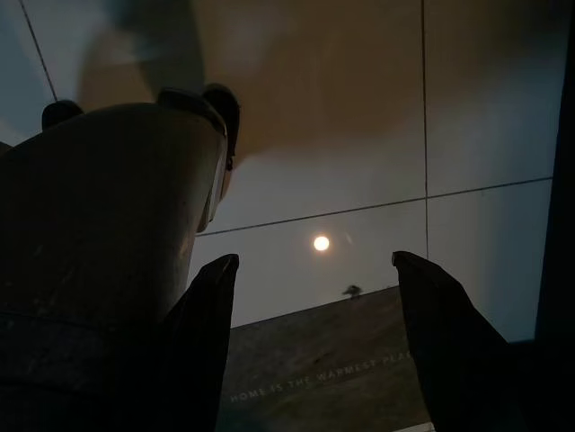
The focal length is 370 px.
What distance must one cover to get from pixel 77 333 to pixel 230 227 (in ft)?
1.82

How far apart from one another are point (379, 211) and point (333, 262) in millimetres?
124

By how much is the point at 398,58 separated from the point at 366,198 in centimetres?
22.8

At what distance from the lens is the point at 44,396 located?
65mm

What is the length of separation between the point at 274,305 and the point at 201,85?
0.41 m

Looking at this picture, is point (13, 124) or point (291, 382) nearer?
point (13, 124)

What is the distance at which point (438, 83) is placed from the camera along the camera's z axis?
57.9 cm

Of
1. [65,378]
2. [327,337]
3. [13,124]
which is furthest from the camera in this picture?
[327,337]

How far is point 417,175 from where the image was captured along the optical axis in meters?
0.62

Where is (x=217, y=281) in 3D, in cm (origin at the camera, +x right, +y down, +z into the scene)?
(-1.7, 1.8, 8.9)

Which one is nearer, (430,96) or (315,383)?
(430,96)

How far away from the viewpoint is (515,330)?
29.59 inches

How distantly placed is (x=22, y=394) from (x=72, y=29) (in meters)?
0.59

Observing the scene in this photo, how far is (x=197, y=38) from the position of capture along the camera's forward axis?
52.5cm

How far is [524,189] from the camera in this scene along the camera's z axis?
653 mm

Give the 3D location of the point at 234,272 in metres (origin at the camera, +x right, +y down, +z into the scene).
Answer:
(-0.015, 0.017, 0.100)

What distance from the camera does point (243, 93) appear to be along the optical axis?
1.817ft

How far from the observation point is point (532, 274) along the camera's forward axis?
2.338 feet

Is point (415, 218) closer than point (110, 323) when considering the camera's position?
No

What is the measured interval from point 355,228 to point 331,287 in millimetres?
126

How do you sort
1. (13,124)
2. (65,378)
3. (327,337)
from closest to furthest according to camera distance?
(65,378) < (13,124) < (327,337)

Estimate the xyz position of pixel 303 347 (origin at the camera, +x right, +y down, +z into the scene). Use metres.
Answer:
(0.031, 0.278, 0.725)

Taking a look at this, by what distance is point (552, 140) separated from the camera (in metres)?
0.63
